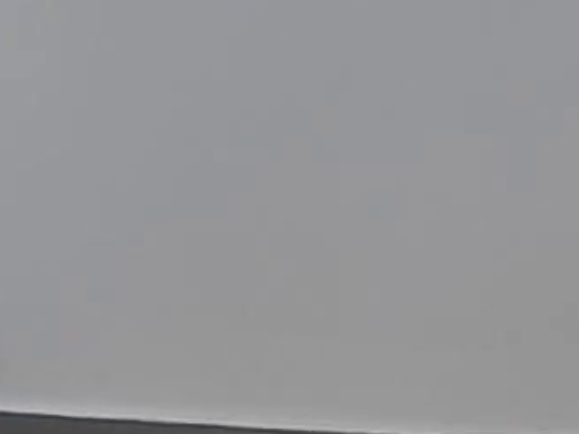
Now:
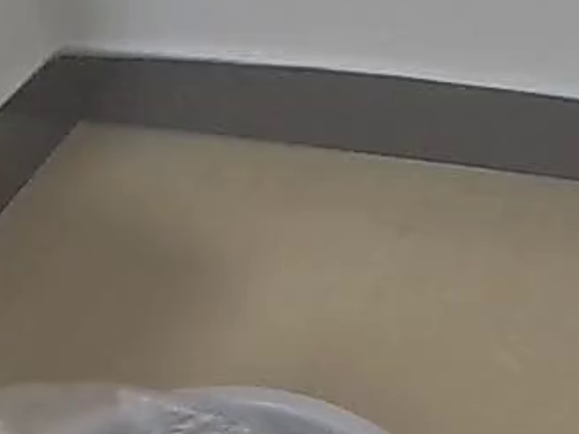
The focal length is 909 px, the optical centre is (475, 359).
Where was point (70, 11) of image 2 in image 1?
out of view
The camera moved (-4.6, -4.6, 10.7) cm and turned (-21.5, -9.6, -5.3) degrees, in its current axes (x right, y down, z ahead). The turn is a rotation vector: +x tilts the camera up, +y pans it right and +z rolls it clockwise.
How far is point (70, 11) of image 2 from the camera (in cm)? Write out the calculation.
Same point in image 1: out of view, so can't triangulate
Estimated depth: about 84.2 cm
